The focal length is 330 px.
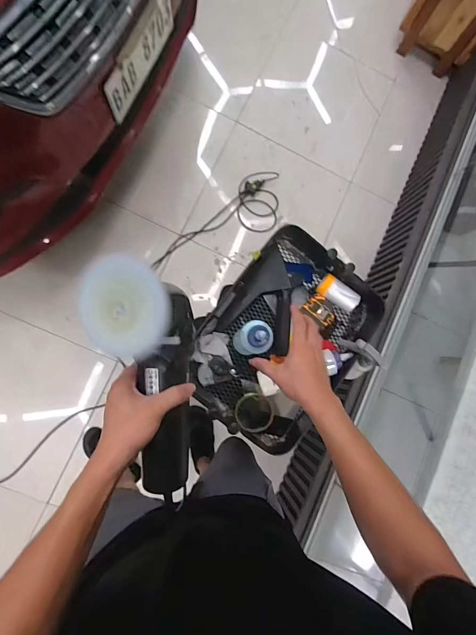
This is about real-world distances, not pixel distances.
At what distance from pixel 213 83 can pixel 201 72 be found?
62 millimetres

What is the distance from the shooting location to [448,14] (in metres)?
1.54

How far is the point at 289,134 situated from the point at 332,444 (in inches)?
63.50

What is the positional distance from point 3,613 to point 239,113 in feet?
5.97

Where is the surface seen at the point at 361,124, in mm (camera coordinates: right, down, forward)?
(582, -899, 1591)

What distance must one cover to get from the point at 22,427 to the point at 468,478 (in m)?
1.57

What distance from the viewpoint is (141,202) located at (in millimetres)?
1510

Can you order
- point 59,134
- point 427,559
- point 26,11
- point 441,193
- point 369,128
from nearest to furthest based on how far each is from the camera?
point 427,559 → point 26,11 → point 59,134 → point 441,193 → point 369,128

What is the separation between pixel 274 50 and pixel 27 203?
1.58 m

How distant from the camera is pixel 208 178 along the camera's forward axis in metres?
1.55

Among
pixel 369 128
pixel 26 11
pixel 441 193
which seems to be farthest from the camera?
pixel 369 128

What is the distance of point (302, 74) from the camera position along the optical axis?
6.243 ft

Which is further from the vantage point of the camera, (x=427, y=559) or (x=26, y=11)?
(x=26, y=11)

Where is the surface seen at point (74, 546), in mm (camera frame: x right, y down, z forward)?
(-167, 236, 336)

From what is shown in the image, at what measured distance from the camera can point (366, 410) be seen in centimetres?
119.3

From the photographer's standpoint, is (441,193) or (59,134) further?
(441,193)

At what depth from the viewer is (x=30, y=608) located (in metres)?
0.30

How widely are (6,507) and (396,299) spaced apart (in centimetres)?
172.3

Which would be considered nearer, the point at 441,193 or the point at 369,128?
the point at 441,193

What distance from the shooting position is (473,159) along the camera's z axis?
1395 mm

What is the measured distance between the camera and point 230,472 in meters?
0.71

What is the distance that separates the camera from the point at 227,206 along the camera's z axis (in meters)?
1.51

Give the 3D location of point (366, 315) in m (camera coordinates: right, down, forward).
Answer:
(0.315, -0.004, 0.802)
